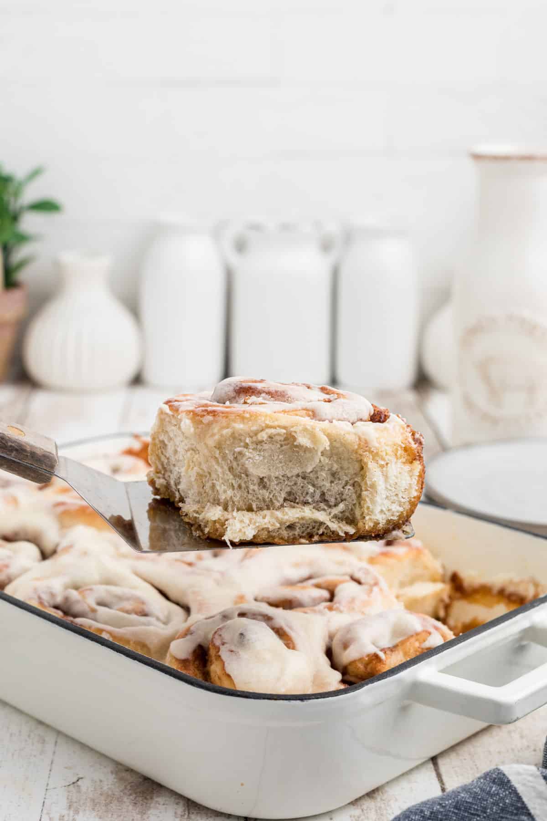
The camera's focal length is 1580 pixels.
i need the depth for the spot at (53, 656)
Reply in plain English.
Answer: Its depth is about 2.7 ft.
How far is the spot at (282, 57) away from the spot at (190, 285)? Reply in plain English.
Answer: My estimate is 0.7 ft.
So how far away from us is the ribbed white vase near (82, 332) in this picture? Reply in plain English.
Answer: 4.6 ft.
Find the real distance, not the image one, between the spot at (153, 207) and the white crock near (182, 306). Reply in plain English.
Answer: Close to 0.4 ft.
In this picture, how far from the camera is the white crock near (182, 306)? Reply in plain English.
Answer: Around 4.6 ft.
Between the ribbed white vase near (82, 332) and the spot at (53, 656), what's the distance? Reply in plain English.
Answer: Roughly 2.0 ft in a straight line.
